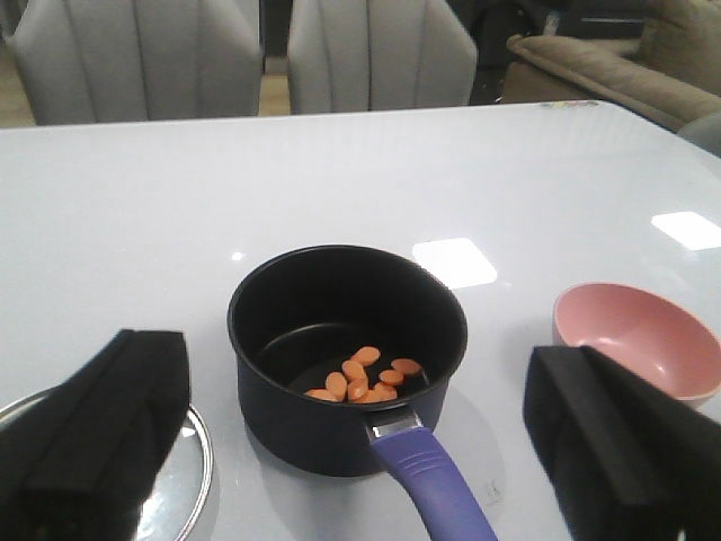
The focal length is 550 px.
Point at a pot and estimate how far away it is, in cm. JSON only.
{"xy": [319, 303], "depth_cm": 48.5}
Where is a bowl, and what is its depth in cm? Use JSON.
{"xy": [649, 335], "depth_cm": 49.8}
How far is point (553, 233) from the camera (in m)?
0.68
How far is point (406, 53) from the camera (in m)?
1.38
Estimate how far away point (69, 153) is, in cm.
73.4
